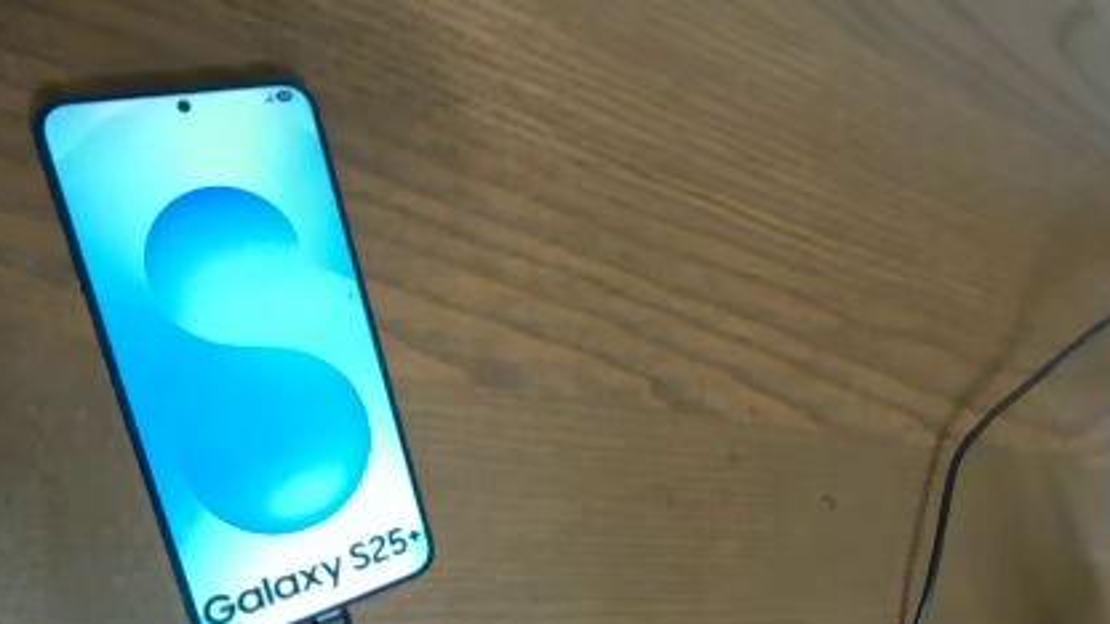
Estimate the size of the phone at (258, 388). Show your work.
Real size ≈ 15.5 cm
Edge pixels: (164, 88), (329, 610)
Size in pixels = √((329 − 164)² + (610 − 88)²) = 547 px
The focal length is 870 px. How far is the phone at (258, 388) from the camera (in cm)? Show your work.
Distance from the camera = focal length × real size ÷ size in pixels = 870 × 15.5 ÷ 547 = 24.7 cm
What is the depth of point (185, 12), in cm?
24.5
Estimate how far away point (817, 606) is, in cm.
40.2
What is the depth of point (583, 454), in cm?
32.6
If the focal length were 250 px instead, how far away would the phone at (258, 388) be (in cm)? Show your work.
Distance from the camera = focal length × real size ÷ size in pixels = 250 × 15.5 ÷ 547 = 7.1 cm
